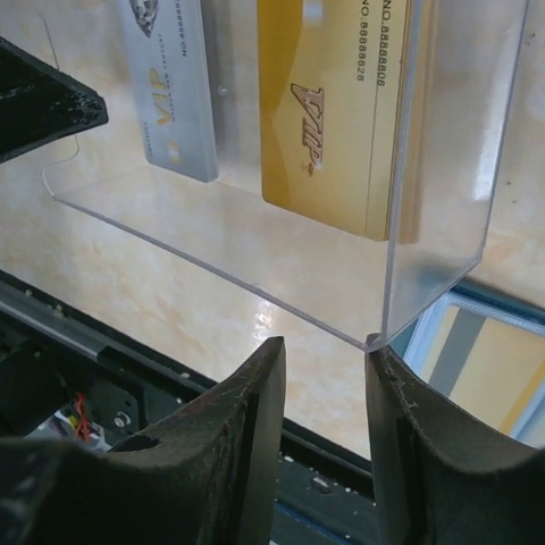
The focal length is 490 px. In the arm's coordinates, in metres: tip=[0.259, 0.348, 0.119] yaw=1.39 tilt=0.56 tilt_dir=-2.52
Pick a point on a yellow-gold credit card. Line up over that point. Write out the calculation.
Yellow-gold credit card: at (332, 45)
Going straight down, the gripper lands at: (418, 226)
Gap right in the picture ≈ -0.023 m
Gap up in the picture ≈ 0.078 m
Picture right, in the arm's axes = (cos(yaw), sin(yaw)) = (cos(1.39), sin(1.39)) = (0.180, 0.984)
Picture up, in the arm's axes = (-sin(yaw), cos(yaw)) = (-0.984, 0.180)
Move = gap right × picture right + gap up × picture up = -0.023 × (0.180, 0.984) + 0.078 × (-0.984, 0.180) = (-0.081, -0.009) m
Target = tip + move = (0.259, 0.348) + (-0.081, -0.009) = (0.178, 0.339) m
Length of the move = √((-0.081)² + (-0.009)²) = 0.081 m
Lined up to begin with (within 0.02 m)? 0.081 ≥ 0.02, so no
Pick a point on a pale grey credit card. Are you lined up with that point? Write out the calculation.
Pale grey credit card: at (182, 158)
Going straight down, the gripper lands at: (418, 226)
Gap right in the picture ≈ -0.122 m
Gap up in the picture ≈ 0.022 m
Picture right, in the arm's axes = (cos(yaw), sin(yaw)) = (cos(1.39), sin(1.39)) = (0.180, 0.984)
Picture up, in the arm's axes = (-sin(yaw), cos(yaw)) = (-0.984, 0.180)
Move = gap right × picture right + gap up × picture up = -0.122 × (0.180, 0.984) + 0.022 × (-0.984, 0.180) = (-0.044, -0.116) m
Target = tip + move = (0.259, 0.348) + (-0.044, -0.116) = (0.215, 0.232) m
Length of the move = √((-0.044)² + (-0.116)²) = 0.124 m
Lined up (within 0.02 m)? 0.124 ≥ 0.02, so no
